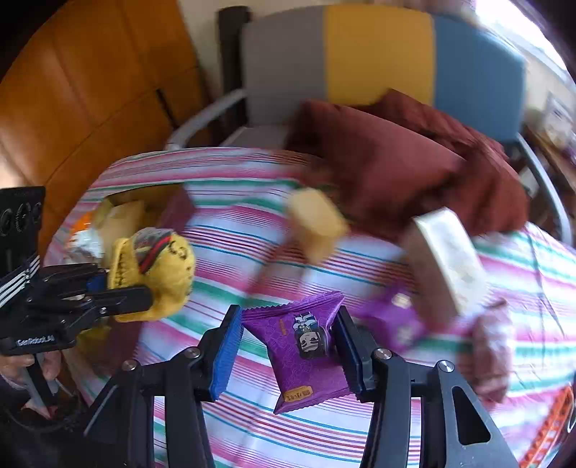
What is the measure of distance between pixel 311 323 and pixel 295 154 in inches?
13.01

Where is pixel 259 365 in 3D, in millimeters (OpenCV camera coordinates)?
(-26, 107, 190)

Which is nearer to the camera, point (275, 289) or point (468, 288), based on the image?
point (468, 288)

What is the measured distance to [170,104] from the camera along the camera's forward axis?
90.7cm

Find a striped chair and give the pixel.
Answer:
(378, 54)

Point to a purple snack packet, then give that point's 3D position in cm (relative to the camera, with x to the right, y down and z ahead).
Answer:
(306, 342), at (0.9, 4.3, 9.9)

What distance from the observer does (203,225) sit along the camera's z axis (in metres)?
0.297

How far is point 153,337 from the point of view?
0.219 m

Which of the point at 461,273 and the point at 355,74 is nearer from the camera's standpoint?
the point at 461,273

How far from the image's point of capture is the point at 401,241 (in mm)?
237

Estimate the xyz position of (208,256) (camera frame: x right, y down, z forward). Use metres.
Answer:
(-0.100, 0.005, 0.271)

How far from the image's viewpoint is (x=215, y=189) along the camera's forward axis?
0.349 m

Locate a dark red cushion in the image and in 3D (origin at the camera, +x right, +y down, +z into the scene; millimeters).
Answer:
(389, 166), at (117, -99, 221)

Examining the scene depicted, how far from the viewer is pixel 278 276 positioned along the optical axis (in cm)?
24.1

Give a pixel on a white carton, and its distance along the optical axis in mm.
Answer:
(446, 263), 161 mm

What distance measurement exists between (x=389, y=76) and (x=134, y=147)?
1.168 m

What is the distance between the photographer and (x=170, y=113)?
0.925 meters

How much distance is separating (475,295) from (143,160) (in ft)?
2.598

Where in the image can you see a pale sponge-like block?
[319, 220]

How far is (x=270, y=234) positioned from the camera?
0.923 feet

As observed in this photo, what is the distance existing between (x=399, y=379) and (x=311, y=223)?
0.156m

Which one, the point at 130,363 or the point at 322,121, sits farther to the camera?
the point at 322,121
